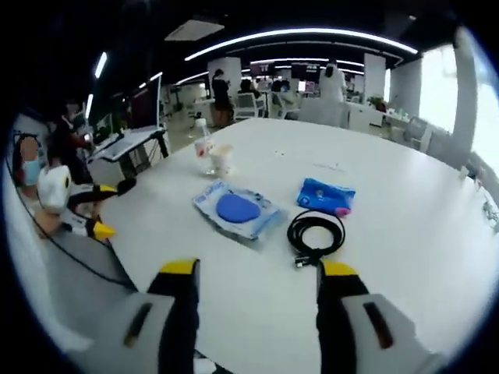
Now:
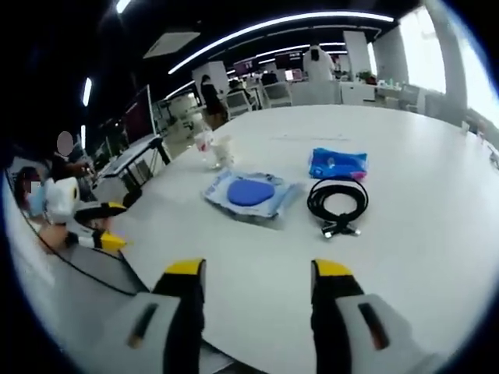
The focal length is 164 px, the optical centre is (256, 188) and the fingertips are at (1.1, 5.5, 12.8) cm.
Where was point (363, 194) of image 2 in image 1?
[341, 232]
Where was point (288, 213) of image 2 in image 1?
[269, 236]
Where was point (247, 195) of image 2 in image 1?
[234, 212]
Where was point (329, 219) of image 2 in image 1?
[303, 251]
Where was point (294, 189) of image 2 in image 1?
[278, 215]
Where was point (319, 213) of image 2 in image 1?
[296, 243]
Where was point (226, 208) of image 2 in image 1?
[213, 221]
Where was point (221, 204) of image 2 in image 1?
[208, 215]
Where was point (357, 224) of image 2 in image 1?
[329, 260]
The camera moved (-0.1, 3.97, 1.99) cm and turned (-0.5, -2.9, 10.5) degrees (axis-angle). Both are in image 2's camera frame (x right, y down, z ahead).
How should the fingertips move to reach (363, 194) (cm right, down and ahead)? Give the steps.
Same point in image 1: (341, 232)
Lens distortion: too large to triangulate
Estimated depth ≈ 24.4 cm
Right of the camera ≈ 19.0 cm
Down from the camera ≈ 1.0 cm
From the fingertips = (right, down, depth) − fingertips = (19.0, 1.0, 24.4) − (1.1, 5.5, 12.8) = (17.9, -4.5, 11.6) cm
Between the fingers? no
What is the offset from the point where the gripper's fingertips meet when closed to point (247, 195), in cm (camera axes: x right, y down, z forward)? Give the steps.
Same point in image 1: (234, 212)
Lens distortion: small
Corrected for the turn = (234, 212) rotated by (0.5, 2.9, -10.5) degrees = (247, 213)
Shift in y = 213 − 195 = 18 px
Pixels from centre = 213 − 188 = 25 px
Depth = (focal length × move down − pixels from centre × move ahead) / shift = (164 × 3.97 − 25 × 1.99) / 18 = (651.08 − 49.75) / 18 = 601.33 / 18 = 33.4 cm
Right of the camera = (x − centre x) × depth / focal length = (247 − 256) × 33.4 / 164 = -1.8 cm
Down from the camera = (y − centre y) × depth / focal length = (195 − 188) × 33.4 / 164 = 1.4 cm
From the fingertips = (right, down, depth) − fingertips = (-1.8, 1.4, 33.4) − (1.1, 5.5, 12.8) = (-2.9, -4.1, 20.6) cm
Between the fingers? no
